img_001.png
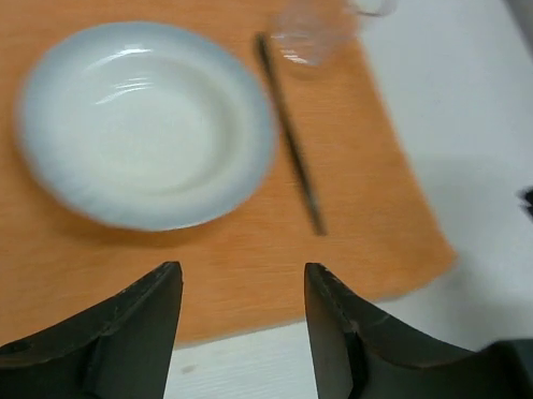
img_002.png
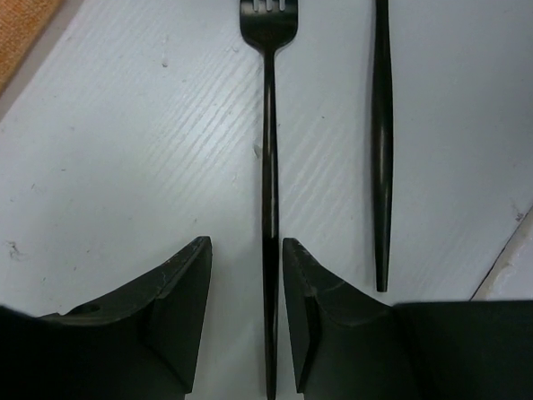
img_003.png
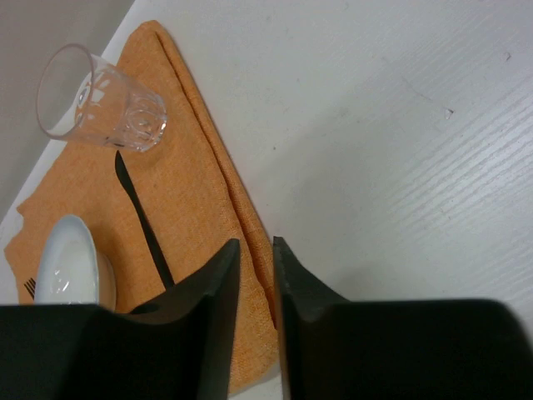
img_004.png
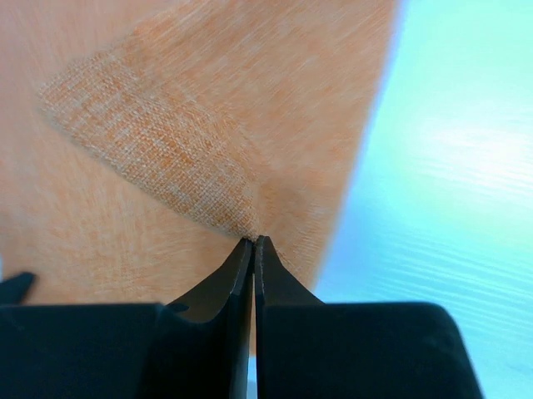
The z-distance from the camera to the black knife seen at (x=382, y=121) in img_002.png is 6.1 inches.
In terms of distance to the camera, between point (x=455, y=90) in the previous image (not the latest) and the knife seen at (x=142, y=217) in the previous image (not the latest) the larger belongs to the knife seen at (x=142, y=217) in the previous image (not the latest).
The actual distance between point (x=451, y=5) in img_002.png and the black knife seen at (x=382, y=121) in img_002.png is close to 2.6 inches.
